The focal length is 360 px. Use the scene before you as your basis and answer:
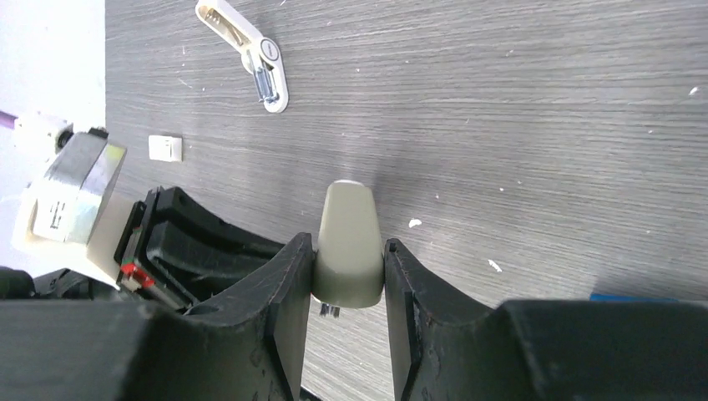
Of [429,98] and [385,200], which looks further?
[385,200]

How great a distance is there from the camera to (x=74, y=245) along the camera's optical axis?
174 mm

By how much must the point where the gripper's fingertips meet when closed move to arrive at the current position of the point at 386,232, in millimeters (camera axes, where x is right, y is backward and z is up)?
(28, -140, -8)

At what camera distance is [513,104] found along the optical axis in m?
0.23

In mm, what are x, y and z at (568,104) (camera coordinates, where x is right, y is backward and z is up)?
(124, -209, 56)

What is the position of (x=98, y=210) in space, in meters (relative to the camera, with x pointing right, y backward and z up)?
(-0.121, -0.168, -0.004)

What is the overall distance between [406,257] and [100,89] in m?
0.76

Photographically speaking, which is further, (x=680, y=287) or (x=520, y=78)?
(x=520, y=78)

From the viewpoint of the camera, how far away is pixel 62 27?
598 mm

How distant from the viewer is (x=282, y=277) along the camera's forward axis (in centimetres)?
9.5

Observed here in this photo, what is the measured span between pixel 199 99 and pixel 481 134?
339mm

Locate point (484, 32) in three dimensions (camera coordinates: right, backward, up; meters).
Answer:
(0.084, -0.234, 0.110)

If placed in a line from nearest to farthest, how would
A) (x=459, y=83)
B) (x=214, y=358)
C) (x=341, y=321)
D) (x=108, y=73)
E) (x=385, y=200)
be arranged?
1. (x=214, y=358)
2. (x=459, y=83)
3. (x=385, y=200)
4. (x=341, y=321)
5. (x=108, y=73)

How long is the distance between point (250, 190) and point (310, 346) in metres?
0.17

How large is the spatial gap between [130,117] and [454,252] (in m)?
0.53

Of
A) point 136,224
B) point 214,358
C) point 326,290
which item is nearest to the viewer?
point 214,358

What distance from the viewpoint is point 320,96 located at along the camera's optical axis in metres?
0.32

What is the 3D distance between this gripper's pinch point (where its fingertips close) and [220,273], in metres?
0.11

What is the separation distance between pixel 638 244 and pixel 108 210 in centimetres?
29.6

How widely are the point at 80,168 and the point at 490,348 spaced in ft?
0.63

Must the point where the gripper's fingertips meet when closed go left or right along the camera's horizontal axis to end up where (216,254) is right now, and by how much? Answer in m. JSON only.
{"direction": "left", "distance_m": 0.085}

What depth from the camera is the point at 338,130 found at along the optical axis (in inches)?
12.20

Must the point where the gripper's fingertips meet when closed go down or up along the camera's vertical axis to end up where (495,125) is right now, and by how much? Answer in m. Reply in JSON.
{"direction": "up", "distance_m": 0.066}

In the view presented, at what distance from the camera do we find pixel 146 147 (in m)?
0.52

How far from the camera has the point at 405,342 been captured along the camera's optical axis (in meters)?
0.09

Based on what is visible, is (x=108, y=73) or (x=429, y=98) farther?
(x=108, y=73)

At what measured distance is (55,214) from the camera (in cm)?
16.3
